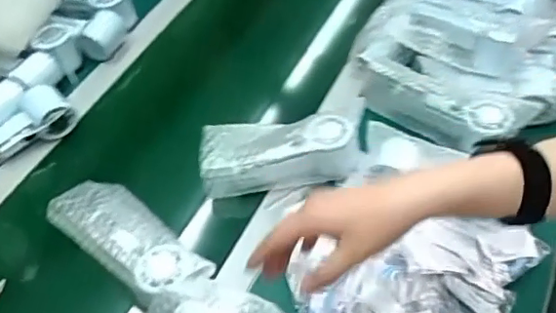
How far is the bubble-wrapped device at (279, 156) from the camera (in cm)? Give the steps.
Opposite edges: (198, 165), (359, 147)
Physical size ≈ 20.5 cm
Size in pixels = √((359 - 198)² + (165 - 147)²) = 162 px
Focal length ≈ 550 px
Depth = focal length × physical size / size in pixels = 550 × 20.5 / 162 = 69.6 cm
